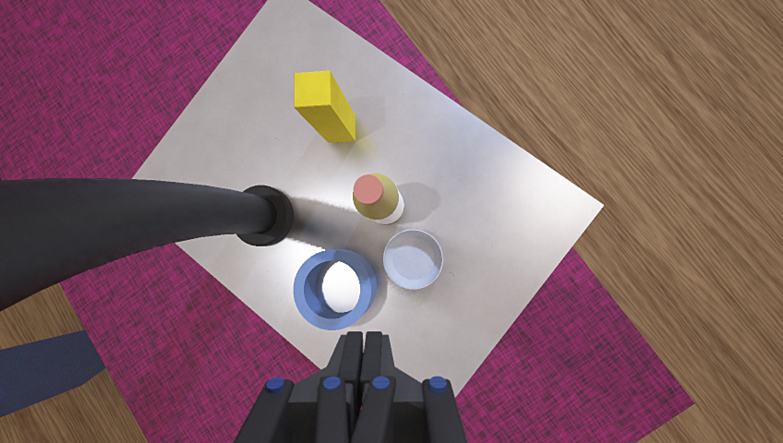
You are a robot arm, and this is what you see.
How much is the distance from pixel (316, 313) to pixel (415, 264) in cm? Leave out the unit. 15
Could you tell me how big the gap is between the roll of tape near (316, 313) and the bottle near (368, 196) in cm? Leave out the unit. 5
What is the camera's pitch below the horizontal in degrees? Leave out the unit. 82
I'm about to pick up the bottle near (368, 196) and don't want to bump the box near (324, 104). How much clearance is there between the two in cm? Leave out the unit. 8
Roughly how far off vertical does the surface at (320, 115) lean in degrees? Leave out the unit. 0
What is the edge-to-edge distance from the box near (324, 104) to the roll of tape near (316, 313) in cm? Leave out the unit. 16
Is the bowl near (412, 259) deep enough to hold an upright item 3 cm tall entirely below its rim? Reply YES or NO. NO
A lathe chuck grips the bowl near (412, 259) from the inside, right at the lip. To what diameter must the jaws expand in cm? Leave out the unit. 8
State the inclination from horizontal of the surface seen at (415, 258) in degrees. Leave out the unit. 0
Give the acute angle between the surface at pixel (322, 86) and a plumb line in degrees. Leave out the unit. 90
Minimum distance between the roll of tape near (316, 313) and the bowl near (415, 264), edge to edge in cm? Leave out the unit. 2
